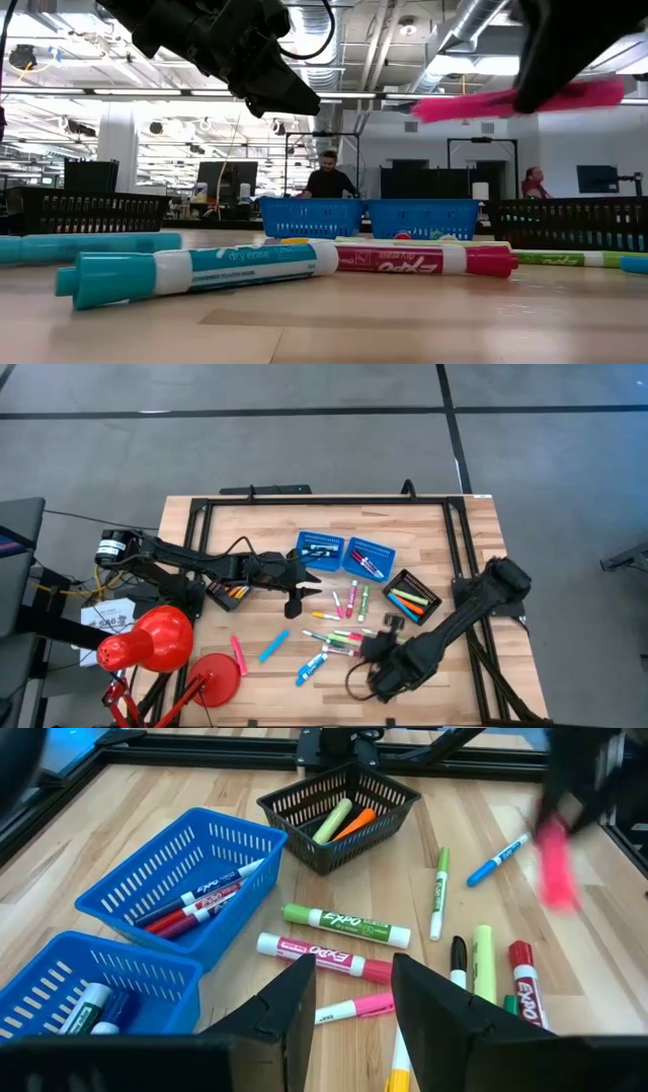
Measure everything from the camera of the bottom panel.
**Give the depth of the pink marker at [556, 869] relative to the camera. Tell me briefly.**
I'd estimate 21.0 centimetres.

**how far past the surface at [616, 1077] is the surface at [491, 907], depth-wise
Tell me briefly.**
The surface at [491, 907] is 29.9 centimetres farther back.

**What's the z-distance of the surface at [79, 787] from the camera? Tell me briefly.**
It's 45.9 centimetres away.

**What's farther from the viewpoint: the surface at [133, 864] or the surface at [562, 847]? Tell me briefly.**
The surface at [133, 864], I'd say.

**The surface at [114, 887] — depth? Tell me briefly.**
The camera is 27.6 centimetres from the surface at [114, 887].

